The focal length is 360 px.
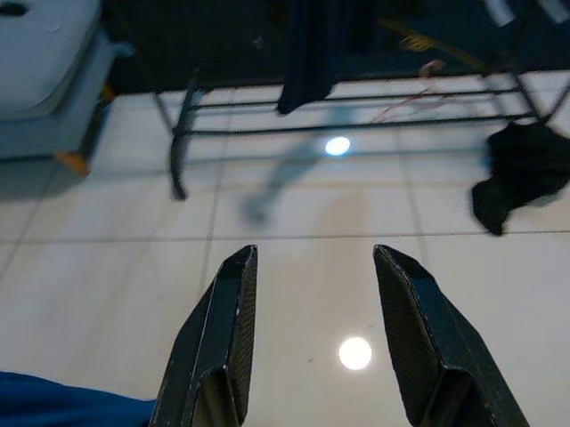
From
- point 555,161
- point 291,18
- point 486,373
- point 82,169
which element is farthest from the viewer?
point 82,169

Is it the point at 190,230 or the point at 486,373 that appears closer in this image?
the point at 486,373

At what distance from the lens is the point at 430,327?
0.243 feet

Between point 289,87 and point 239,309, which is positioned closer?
point 239,309

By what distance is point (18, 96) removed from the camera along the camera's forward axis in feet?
2.814

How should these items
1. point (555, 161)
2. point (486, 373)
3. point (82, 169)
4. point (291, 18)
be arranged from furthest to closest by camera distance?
1. point (82, 169)
2. point (555, 161)
3. point (291, 18)
4. point (486, 373)

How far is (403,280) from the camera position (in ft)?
0.288

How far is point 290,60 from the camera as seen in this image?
2.508ft

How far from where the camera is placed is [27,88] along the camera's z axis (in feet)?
2.833

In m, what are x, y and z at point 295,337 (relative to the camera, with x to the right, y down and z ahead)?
(0.023, 0.301, 0.846)

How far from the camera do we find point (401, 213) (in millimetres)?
988

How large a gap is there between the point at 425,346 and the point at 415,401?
0.014 metres

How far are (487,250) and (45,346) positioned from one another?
3.655 feet

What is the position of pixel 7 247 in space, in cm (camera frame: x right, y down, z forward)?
(-79.5, 11.0, 103.0)

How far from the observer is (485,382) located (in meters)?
0.065

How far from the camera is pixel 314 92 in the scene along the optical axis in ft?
2.787

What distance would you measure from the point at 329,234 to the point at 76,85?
32.14 inches

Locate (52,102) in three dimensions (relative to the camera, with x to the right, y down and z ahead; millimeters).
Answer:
(-580, -265, 893)

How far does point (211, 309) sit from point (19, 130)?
110.4cm

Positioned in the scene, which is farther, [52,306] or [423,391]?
[52,306]

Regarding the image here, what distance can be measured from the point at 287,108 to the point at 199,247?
43.2cm

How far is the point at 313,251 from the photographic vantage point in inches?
37.21
